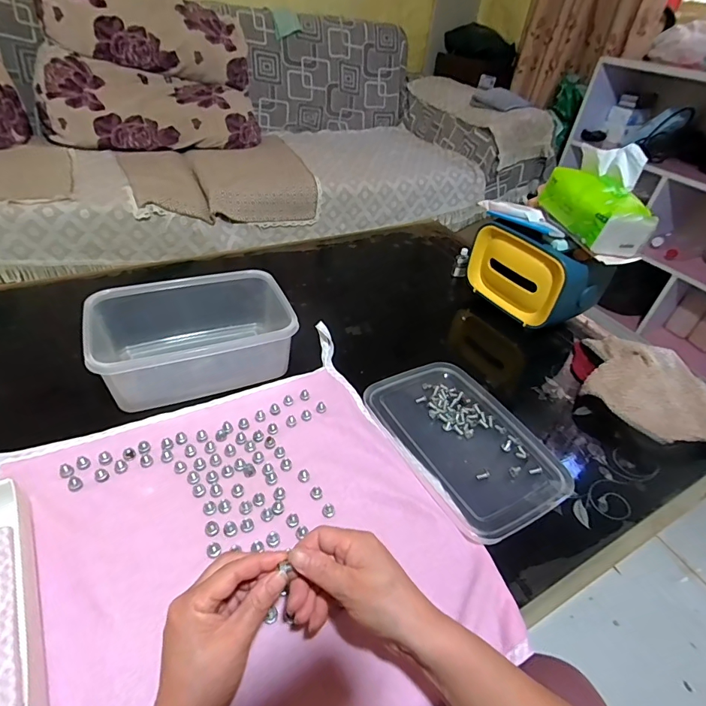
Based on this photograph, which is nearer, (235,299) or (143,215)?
(235,299)

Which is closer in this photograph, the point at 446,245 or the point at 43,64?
the point at 446,245

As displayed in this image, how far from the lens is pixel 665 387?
587mm

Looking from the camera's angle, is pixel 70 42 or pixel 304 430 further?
pixel 70 42

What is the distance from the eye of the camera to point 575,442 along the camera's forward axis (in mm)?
544

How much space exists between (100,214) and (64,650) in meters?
1.04

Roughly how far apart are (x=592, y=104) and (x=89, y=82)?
2247 mm

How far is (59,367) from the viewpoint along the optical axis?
1.838 feet

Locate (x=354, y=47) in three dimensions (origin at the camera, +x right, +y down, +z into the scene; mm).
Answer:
(9, -1465, 2010)

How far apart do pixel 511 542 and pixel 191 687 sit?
30.6cm

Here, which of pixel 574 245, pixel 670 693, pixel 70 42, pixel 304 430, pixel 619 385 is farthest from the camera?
pixel 70 42

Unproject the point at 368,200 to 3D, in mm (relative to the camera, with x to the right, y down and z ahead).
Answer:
(55, -545, 1493)

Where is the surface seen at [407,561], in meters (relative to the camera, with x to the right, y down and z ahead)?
(0.053, 0.202, 0.407)

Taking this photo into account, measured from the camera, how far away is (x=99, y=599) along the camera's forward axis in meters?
0.35

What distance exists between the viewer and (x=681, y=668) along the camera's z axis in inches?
29.42

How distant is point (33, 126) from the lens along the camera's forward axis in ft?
4.67

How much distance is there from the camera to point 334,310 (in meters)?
0.73

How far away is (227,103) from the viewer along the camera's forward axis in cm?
150.8

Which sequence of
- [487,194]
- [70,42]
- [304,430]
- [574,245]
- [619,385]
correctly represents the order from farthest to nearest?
[487,194], [70,42], [574,245], [619,385], [304,430]

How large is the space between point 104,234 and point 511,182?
1692 millimetres

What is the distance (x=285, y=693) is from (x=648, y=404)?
1.768ft

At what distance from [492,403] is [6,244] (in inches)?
46.02

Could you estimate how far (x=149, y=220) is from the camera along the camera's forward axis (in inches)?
44.67
